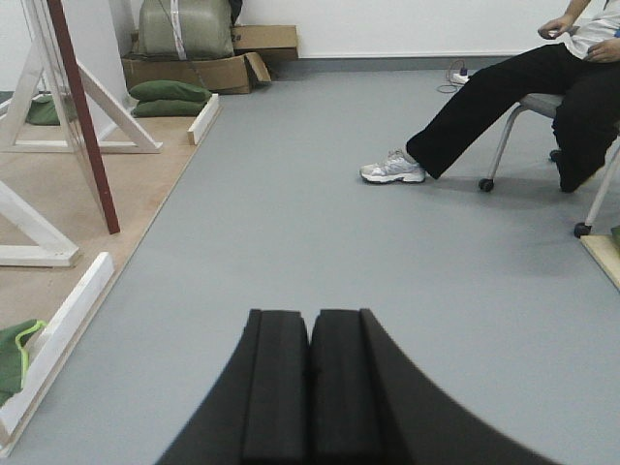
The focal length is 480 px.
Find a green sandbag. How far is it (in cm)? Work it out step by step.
Pixel: (162, 89)
Edge pixels: (130, 89), (209, 91)
Apparent size = sqrt((209 - 130)^2 + (91 - 89)^2) = 79 px
Real size: about 47.0 cm
Depth = focal length * real size / apparent size = 480 * 47.0 / 79 = 285.6 cm
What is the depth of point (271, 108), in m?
3.080
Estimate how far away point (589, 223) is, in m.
1.729
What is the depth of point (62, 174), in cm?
226.2
